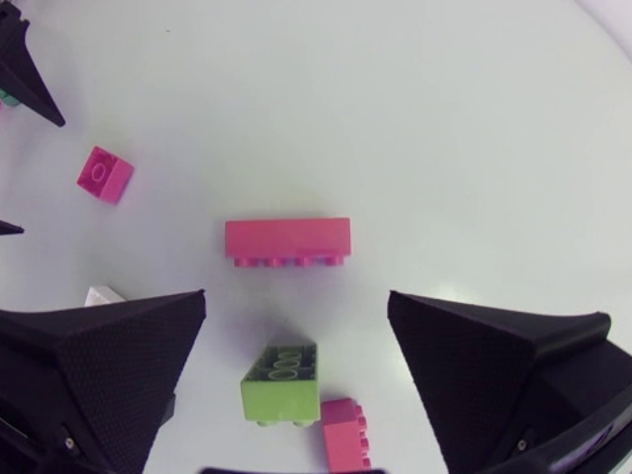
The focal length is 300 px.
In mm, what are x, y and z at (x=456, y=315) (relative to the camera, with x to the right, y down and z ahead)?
(36, 21, 70)

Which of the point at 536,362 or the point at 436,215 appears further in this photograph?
the point at 436,215

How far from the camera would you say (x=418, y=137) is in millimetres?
184

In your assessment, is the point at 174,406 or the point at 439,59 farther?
the point at 439,59

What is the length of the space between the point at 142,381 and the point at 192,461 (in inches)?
6.44

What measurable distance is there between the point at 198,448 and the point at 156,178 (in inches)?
7.68

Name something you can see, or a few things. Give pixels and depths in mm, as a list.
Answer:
- long red brick (287, 242): 147 mm

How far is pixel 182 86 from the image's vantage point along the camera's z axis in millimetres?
192

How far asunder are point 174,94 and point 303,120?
105mm

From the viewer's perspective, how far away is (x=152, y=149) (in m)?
0.186

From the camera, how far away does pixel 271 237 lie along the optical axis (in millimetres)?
147

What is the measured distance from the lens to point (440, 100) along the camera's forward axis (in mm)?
188

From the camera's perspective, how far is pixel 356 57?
19.2 cm

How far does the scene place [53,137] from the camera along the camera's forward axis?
19.1 centimetres

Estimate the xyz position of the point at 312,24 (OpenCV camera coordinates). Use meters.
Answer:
(-0.001, -0.170, 0.197)

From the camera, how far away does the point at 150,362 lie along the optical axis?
70 millimetres

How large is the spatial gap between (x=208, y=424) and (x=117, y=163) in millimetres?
185

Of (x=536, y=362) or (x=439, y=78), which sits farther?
(x=439, y=78)
